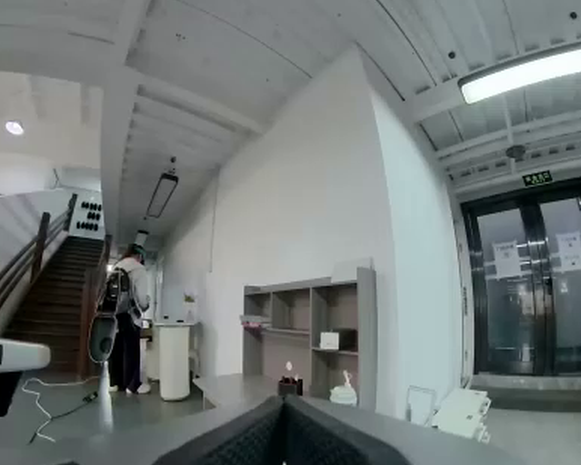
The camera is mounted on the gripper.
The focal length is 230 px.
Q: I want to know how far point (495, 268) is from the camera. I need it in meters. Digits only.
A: 2.38
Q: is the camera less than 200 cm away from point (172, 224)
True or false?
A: false
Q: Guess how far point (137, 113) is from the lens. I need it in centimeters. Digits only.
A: 190
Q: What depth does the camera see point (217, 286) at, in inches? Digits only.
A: 81
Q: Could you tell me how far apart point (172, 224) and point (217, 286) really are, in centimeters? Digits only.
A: 269
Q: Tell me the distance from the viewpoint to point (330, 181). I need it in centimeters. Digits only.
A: 125
